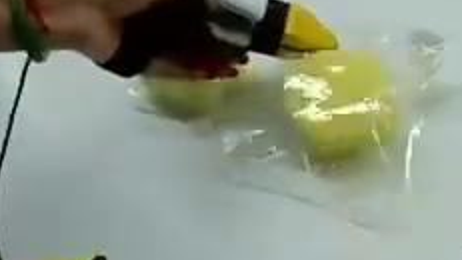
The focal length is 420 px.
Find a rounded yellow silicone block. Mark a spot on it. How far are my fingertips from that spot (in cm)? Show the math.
Where the fingertips would meet: pixel (320, 248), depth ~ 12.8 cm
Rounded yellow silicone block: pixel (339, 97), depth ~ 28.3 cm
Forward = object depth - fingertip depth = 28.3 - 12.8 = 15.5 cm
Right of the fingertips ~ 2.5 cm
Down from the fingertips ~ -4.1 cm
Distance = sqrt(forward**2 + right**2 + down**2) = sqrt(15.5**2 + 2.5**2 + (-4.1)**2) = 16.2 cm
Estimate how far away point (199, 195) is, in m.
0.303
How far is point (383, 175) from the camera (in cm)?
26.8
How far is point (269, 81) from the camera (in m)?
0.384
